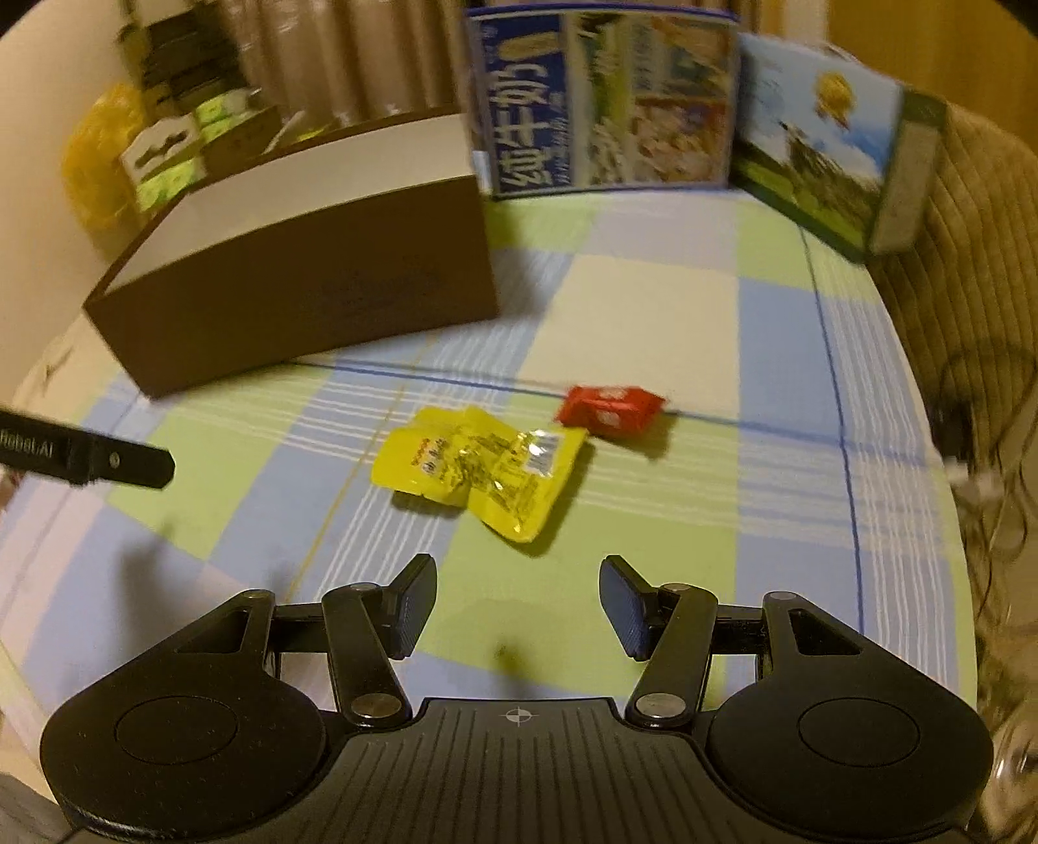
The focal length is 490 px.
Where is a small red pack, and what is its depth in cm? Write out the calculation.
Pixel: (610, 411)
Edge pixels: (559, 411), (658, 412)
Apparent size = √((658 − 559)² + (412 − 411)²) = 99 px
Real size ≈ 5.6 cm
Depth = focal length × real size ÷ apparent size = 490 × 5.6 ÷ 99 = 27.7 cm
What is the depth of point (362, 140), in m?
0.423
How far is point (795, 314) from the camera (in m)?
0.339
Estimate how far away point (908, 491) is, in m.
0.235
